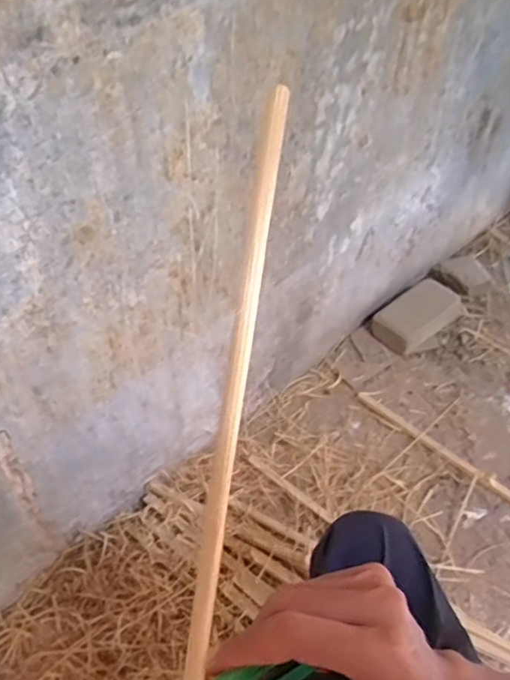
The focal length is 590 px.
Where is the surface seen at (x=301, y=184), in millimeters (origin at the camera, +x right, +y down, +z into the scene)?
(69, -229, 917)

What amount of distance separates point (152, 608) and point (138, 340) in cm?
44.2

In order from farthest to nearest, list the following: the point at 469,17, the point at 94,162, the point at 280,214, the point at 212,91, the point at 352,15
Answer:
1. the point at 469,17
2. the point at 280,214
3. the point at 352,15
4. the point at 212,91
5. the point at 94,162

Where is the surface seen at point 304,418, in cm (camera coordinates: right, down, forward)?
(10.1, 16.4, 121.0)

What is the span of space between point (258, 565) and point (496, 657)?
0.394 meters

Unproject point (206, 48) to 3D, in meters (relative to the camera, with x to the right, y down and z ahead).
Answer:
(-0.053, -0.310, 0.667)

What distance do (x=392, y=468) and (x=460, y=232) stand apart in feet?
2.209

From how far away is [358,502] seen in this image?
1.070 metres

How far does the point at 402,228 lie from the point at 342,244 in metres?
0.213

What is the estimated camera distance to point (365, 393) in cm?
126.2

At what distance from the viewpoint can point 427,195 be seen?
126.8 centimetres

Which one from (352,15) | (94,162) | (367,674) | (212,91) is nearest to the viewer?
(367,674)

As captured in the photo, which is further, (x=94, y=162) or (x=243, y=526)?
(x=243, y=526)

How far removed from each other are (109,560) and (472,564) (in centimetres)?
62.8

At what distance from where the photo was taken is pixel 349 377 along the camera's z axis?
1288 millimetres

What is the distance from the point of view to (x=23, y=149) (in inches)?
22.45

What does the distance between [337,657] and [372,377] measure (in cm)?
105.3

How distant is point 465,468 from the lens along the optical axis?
3.736 feet

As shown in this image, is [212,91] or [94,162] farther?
[212,91]

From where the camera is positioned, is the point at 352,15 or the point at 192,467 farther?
the point at 192,467

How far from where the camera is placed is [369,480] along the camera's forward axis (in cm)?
110.1

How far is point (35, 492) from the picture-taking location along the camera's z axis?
0.840 m

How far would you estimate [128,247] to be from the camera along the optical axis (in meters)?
0.732
